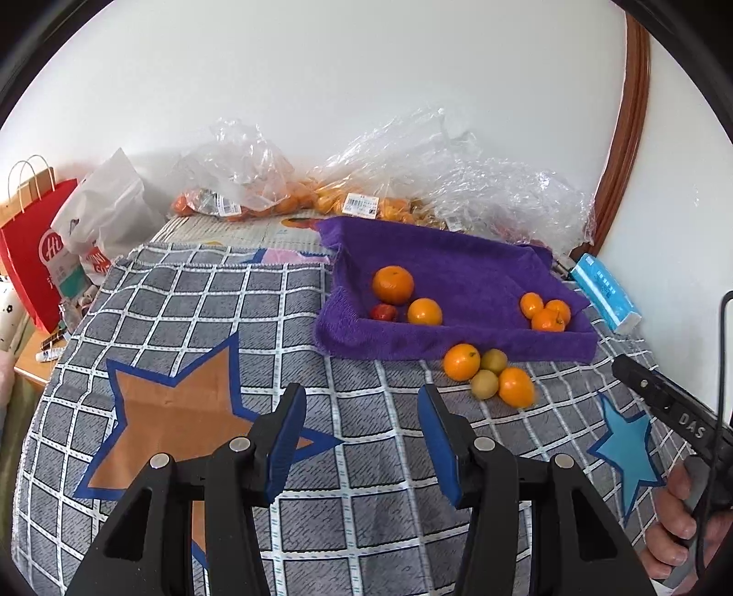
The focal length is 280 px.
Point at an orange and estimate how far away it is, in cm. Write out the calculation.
Location: (393, 284)
Edge pixels: (373, 280), (413, 290)
Span in the image = √((413 − 373)² + (290 − 280)²) = 41 px
Physical span ≈ 4.1 cm
Depth = focal length × physical span ÷ span in the image = 280 × 4.1 ÷ 41 = 28.0 cm
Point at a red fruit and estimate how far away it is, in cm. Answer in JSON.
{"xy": [383, 311], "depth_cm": 24.8}
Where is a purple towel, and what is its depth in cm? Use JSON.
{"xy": [477, 280], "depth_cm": 35.8}
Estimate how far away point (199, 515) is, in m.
0.113
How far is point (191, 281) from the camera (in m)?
0.266
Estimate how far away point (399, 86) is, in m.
0.370
